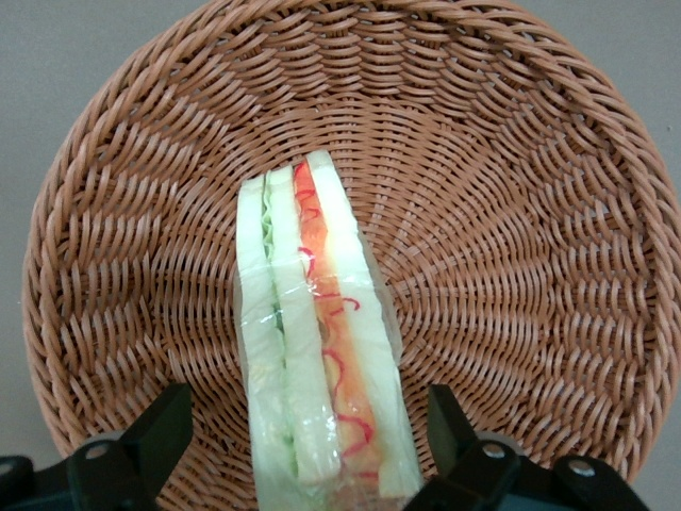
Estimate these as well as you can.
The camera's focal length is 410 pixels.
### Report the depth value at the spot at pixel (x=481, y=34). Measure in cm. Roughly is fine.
about 18 cm

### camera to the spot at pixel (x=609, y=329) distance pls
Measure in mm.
about 200 mm

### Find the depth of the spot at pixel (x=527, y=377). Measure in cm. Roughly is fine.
about 23 cm

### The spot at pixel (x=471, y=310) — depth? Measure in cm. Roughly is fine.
about 22 cm

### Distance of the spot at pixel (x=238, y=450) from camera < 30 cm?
yes

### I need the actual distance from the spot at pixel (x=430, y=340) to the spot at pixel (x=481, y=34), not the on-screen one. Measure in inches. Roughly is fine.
about 6 in

